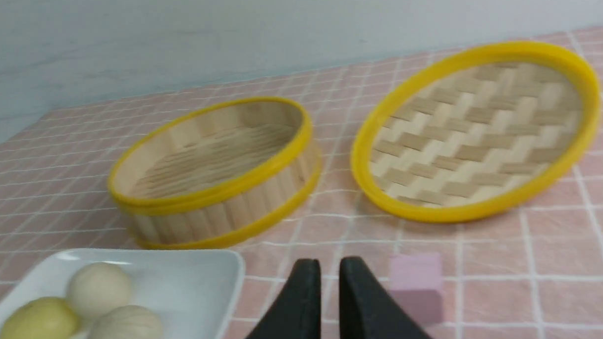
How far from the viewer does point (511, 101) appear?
1.444 feet

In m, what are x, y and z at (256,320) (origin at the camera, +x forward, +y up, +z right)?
(0.340, -0.115, -0.034)

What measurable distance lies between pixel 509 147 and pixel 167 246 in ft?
1.09

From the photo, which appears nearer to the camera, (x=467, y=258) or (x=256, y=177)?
(x=467, y=258)

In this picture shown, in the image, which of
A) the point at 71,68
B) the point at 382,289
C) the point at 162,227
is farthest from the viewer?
the point at 71,68

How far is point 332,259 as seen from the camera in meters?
0.37

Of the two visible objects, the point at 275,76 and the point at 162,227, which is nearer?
the point at 162,227

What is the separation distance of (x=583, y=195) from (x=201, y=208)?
12.68 inches

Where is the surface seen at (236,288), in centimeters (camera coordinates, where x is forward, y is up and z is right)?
(34.0, -9.0, -4.9)

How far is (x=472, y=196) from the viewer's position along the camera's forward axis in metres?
0.38

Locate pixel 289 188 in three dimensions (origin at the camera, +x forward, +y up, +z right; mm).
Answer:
(441, -19, -12)

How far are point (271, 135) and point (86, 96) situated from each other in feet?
2.14

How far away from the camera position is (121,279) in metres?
0.38

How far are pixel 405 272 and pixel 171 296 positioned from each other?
199mm

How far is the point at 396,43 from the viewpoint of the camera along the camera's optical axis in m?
0.75

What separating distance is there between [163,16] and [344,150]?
526 mm

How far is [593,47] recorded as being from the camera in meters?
0.59

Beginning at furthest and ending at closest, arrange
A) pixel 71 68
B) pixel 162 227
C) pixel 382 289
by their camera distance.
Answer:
pixel 71 68 → pixel 162 227 → pixel 382 289

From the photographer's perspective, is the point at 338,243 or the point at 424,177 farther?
the point at 424,177

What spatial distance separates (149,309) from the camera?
372 mm

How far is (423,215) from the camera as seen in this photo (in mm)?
378

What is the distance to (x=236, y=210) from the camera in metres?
0.41

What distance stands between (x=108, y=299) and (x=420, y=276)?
0.24 m
